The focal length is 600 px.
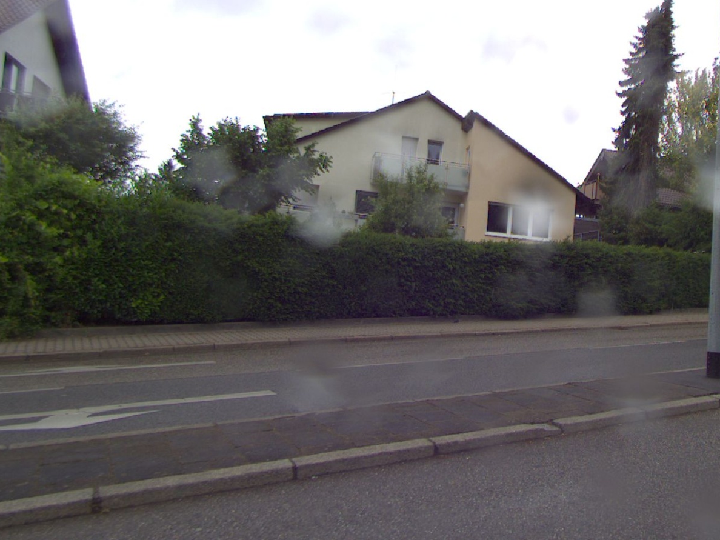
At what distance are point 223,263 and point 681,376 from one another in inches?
383

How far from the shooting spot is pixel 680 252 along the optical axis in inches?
804

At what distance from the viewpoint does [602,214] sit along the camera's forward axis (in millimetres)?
29533

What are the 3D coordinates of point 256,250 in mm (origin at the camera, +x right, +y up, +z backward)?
(-2327, 440, -14127)

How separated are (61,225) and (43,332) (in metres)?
2.04

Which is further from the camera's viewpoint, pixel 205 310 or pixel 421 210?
pixel 421 210

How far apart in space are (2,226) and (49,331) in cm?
209

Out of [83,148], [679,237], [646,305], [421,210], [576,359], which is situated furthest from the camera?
[679,237]

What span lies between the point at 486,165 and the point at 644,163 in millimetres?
8201

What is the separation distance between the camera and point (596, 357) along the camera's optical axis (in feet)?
31.7

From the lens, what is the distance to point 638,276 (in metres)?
19.4

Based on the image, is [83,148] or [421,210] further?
[421,210]

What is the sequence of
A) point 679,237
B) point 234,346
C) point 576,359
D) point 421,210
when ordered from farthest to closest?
point 679,237
point 421,210
point 234,346
point 576,359

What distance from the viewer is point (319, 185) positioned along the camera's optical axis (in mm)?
27953

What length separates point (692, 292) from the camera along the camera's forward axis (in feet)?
67.5

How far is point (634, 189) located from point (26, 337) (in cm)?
2668

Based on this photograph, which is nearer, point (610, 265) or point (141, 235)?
point (141, 235)

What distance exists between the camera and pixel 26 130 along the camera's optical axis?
15305 mm

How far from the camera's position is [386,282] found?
608 inches

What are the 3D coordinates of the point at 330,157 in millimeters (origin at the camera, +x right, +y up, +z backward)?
(-1309, 5039, -28038)

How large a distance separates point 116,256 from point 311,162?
1263 centimetres

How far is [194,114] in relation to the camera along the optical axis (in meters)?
24.4

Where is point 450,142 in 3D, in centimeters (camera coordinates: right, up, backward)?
(441, 596, -2855)
